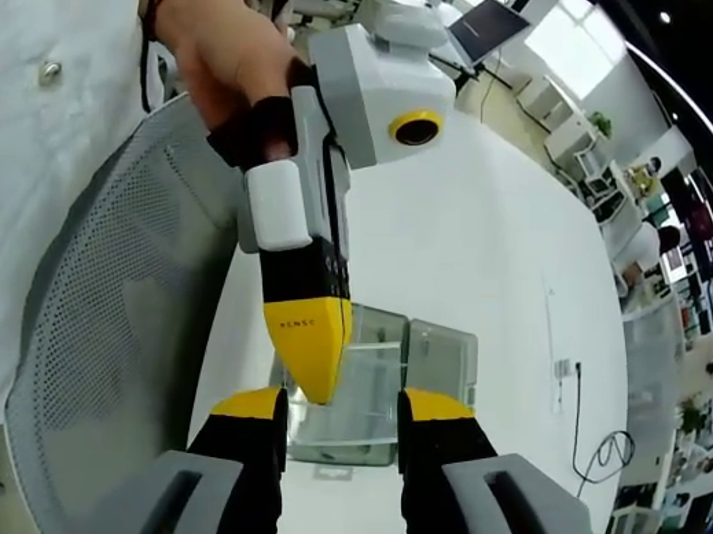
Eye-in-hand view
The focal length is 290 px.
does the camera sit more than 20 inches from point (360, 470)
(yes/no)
no

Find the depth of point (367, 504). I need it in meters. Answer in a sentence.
Along the camera's viewing axis, point (367, 504) is 0.25 meters out.

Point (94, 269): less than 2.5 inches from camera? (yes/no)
no

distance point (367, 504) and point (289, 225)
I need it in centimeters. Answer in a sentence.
From point (367, 504) to point (289, 225) it is 32 centimeters.

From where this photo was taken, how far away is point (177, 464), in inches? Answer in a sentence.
Point (177, 464) sits 2 inches from the camera.

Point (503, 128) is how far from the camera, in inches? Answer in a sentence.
Relative to the camera, point (503, 128) sits at a depth of 109 inches.

